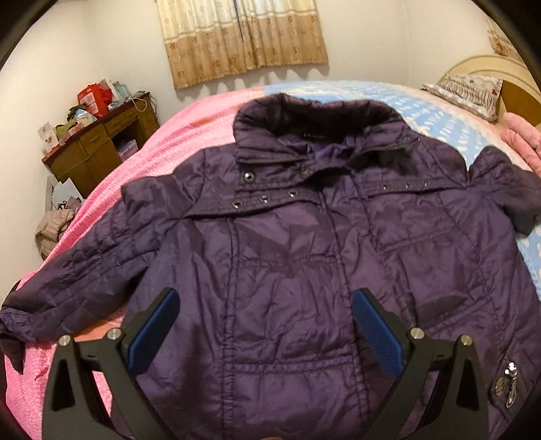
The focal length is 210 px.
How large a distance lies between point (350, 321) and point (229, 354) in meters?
0.07

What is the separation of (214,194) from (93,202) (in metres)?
0.30

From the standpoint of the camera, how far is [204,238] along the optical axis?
169mm

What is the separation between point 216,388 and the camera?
9.0cm

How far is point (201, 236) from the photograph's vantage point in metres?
0.17

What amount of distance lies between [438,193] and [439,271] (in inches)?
3.98

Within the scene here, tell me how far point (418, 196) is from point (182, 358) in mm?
242

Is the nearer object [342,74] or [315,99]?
[315,99]

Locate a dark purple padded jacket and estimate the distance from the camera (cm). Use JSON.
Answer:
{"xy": [287, 244], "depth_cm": 15.8}

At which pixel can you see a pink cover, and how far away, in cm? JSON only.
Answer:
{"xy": [162, 146], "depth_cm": 40.5}

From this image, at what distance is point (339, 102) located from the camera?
22.2cm

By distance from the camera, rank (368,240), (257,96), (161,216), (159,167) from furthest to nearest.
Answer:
(257,96), (159,167), (161,216), (368,240)

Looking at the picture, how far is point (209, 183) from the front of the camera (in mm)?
224

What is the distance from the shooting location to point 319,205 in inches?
7.34

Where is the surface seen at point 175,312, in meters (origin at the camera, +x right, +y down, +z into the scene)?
(-0.047, 0.042, 0.096)

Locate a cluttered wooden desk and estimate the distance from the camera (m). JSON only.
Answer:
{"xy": [98, 142], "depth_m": 0.998}

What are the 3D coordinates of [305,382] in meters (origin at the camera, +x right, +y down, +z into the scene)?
(0.023, 0.081, 0.088)

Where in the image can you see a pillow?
(467, 91)

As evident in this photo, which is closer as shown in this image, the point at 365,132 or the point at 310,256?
the point at 310,256

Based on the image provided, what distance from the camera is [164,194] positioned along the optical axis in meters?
0.20

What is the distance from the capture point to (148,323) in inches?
2.76
